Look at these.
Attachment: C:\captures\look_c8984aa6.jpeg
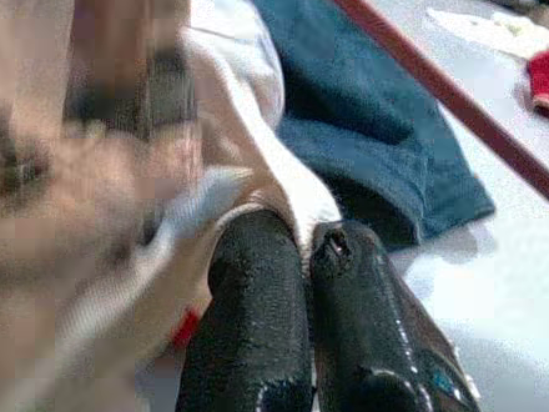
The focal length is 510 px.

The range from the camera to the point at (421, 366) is 0.06m.
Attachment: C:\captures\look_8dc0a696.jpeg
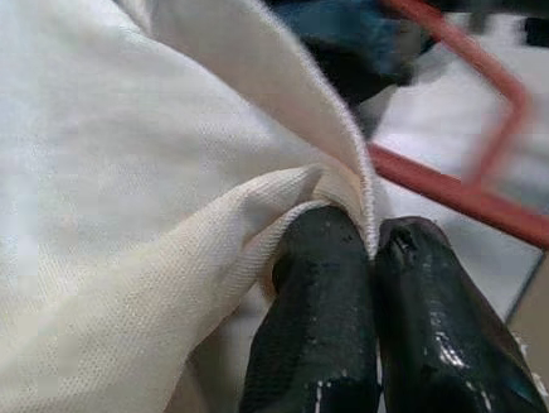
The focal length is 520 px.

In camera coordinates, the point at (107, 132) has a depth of 0.13m.
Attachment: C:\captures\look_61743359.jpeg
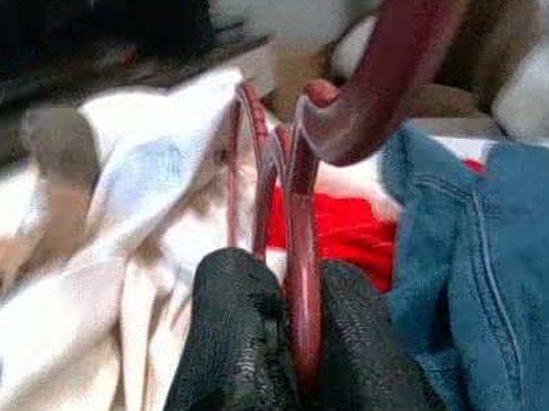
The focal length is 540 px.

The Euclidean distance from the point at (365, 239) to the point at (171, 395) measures 0.30m.
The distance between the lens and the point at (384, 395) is 0.06m.
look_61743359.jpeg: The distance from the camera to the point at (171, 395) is 0.06m.
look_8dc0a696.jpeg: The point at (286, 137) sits 0.10m from the camera.
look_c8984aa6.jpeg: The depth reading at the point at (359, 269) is 0.07m.
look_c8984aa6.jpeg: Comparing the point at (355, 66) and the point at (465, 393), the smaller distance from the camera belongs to the point at (465, 393).
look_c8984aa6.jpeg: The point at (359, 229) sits 0.08m from the camera.
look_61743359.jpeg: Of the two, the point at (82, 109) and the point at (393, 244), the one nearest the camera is the point at (82, 109).
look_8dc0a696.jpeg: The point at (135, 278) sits 0.08m from the camera.
